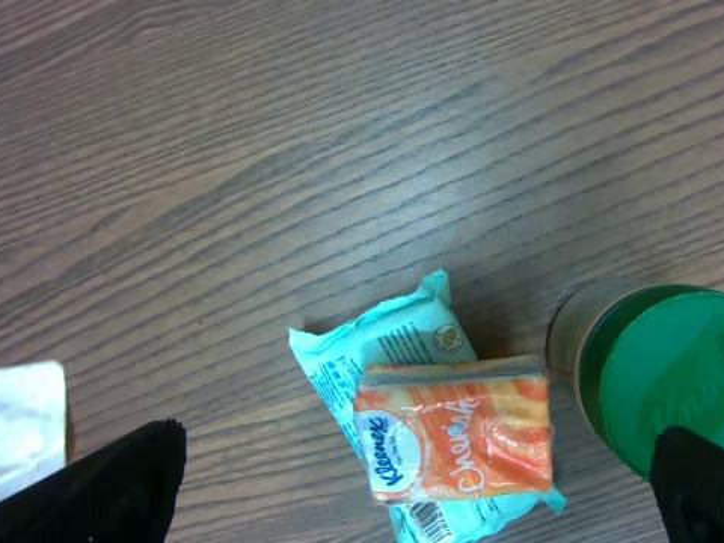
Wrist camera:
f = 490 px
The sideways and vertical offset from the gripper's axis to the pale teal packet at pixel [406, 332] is 1 cm to the left and 4 cm down.
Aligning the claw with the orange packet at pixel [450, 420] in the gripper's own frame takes 1 cm to the right and 6 cm down.
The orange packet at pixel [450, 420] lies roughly 10 cm from the fingertips.
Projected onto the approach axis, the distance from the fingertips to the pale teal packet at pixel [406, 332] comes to 11 cm.
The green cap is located 11 cm from the end effector's fingertips.
